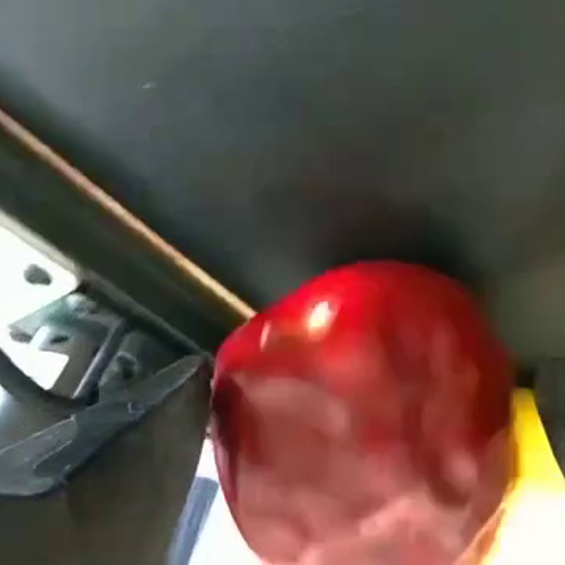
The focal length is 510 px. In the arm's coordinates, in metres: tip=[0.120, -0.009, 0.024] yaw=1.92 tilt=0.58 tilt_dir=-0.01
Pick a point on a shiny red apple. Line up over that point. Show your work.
Shiny red apple: at (363, 411)
Spot straight below the gripper: (376, 376)
Offset right in the image ≈ -0.001 m
Offset up in the image ≈ 0.011 m, after correcting for the viewing angle (in raw pixels, the point is below the landing spot)
Image right, in the arm's axes = (cos(yaw), sin(yaw)) = (cos(1.92), sin(1.92)) = (-0.342, 0.940)
Image up, in the arm's axes = (-sin(yaw), cos(yaw)) = (-0.940, -0.342)
Move = offset right * image right + offset up * image up = -0.001 * (-0.342, 0.940) + 0.011 * (-0.940, -0.342) = (-0.010, -0.005) m
Target = tip + move = (0.120, -0.009) + (-0.010, -0.005) = (0.110, -0.014) m
Length of the move = sqrt((-0.010)^2 + (-0.005)^2) = 0.011 m
Lined up to begin with (within 0.02 m)? 0.011 < 0.02, so yes
